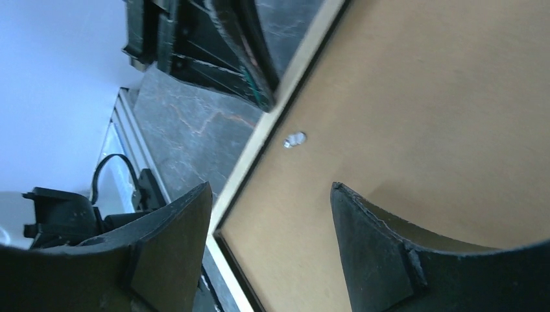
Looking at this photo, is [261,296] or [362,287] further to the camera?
[261,296]

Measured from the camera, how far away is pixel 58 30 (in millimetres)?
434

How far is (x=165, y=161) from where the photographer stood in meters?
0.387

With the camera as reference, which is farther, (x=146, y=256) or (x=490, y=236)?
(x=490, y=236)

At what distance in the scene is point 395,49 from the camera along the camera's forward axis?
0.543 feet

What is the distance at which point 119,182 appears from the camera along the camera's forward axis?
0.501m

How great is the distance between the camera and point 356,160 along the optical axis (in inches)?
7.06

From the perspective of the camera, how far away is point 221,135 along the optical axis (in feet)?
0.982

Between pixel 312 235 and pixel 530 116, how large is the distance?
13.7 cm

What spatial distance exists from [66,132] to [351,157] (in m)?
0.580

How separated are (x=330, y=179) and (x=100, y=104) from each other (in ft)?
1.733

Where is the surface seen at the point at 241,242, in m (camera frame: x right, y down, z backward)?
(-0.029, 0.077, -0.252)

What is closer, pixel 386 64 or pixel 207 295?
pixel 386 64

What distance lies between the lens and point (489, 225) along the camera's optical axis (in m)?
0.136

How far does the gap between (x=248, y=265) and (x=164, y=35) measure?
0.189 m

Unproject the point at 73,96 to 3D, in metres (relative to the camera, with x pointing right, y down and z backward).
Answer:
(-0.365, -0.110, -0.507)

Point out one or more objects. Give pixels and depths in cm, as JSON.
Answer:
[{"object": "rail", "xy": [294, 71], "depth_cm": 20.5}]

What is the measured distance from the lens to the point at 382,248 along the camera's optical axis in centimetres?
7.9
